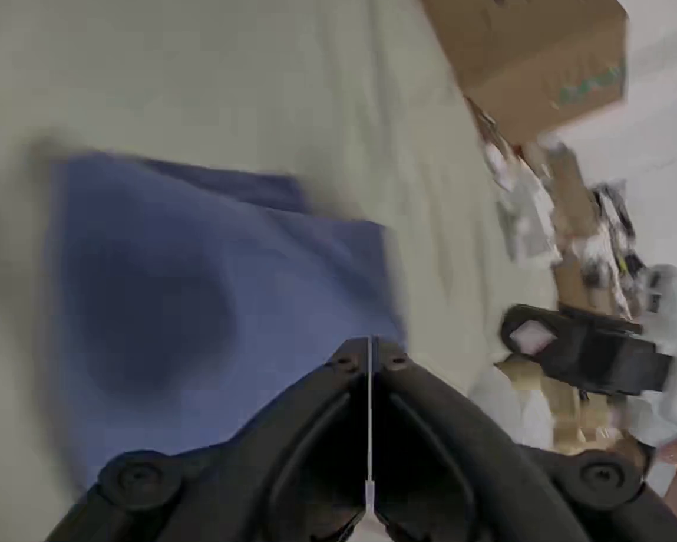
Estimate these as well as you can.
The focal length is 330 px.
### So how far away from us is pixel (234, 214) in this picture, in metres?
0.194

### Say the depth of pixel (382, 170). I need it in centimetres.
34.0

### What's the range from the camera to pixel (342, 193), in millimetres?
283

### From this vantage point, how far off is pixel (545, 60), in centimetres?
58.7

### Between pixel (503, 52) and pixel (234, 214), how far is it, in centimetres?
84.3

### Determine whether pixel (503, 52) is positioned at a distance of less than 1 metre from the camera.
Yes.

